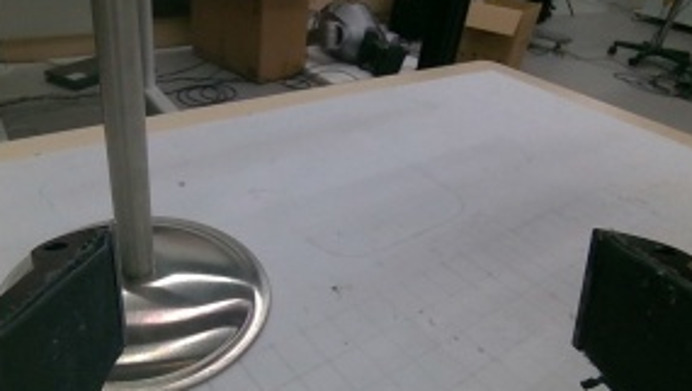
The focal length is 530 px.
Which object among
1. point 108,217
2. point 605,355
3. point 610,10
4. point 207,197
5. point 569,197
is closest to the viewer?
point 605,355

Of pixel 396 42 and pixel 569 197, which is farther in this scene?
pixel 396 42

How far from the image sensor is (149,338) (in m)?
0.257

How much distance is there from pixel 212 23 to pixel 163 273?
2269 millimetres

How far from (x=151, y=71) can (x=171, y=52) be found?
1.860 ft

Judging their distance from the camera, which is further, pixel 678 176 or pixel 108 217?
pixel 678 176

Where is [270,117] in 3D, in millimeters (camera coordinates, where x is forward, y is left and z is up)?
(526, 76, 77)

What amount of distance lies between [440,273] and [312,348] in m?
0.112

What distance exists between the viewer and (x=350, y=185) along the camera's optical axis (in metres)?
0.432

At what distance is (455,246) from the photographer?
14.91 inches

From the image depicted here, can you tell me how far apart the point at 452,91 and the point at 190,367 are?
0.509m

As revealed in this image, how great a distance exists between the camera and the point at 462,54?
8.937ft

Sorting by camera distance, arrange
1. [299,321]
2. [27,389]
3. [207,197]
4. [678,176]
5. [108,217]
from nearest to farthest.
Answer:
[27,389] < [299,321] < [108,217] < [207,197] < [678,176]

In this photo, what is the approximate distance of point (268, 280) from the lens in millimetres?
318

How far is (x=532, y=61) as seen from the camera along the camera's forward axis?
3.240 meters

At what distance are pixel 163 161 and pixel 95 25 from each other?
0.222 meters

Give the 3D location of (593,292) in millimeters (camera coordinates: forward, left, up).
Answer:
(88, -40, -16)

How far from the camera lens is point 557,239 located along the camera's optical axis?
40.7 centimetres

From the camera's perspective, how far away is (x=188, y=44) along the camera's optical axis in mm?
2557

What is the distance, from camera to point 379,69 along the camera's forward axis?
8.181 ft

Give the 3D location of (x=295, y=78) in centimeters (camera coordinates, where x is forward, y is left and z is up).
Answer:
(238.8, 23.4, 52.1)

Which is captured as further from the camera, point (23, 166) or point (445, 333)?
point (23, 166)

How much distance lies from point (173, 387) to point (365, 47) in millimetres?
2448
